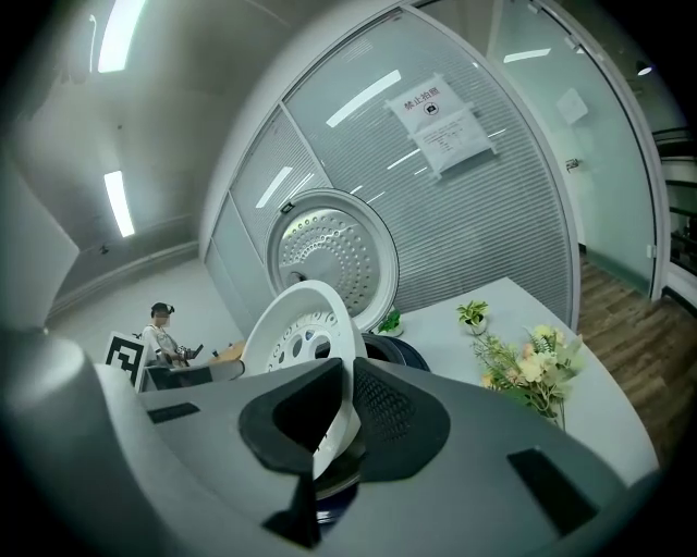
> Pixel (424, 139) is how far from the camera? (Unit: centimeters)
62.3 cm
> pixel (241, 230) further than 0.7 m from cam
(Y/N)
Y
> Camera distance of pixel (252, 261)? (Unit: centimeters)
172.5 cm
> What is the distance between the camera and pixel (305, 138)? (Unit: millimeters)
900 mm
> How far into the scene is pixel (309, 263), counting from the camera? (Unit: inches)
12.2 in
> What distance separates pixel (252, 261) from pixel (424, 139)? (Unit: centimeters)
189.0 cm
